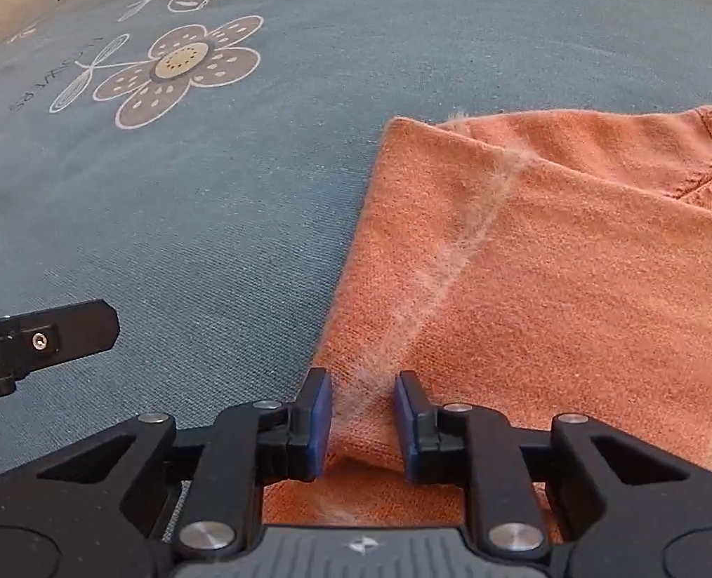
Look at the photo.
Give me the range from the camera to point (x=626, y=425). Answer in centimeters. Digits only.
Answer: 14.6
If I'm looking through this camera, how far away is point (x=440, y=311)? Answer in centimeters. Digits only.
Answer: 18.3
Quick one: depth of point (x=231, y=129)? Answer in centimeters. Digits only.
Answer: 30.9
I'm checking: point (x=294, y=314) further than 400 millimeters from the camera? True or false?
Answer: false
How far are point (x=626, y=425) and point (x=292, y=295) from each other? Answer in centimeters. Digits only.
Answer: 13.7
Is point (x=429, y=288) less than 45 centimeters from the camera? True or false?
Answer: true
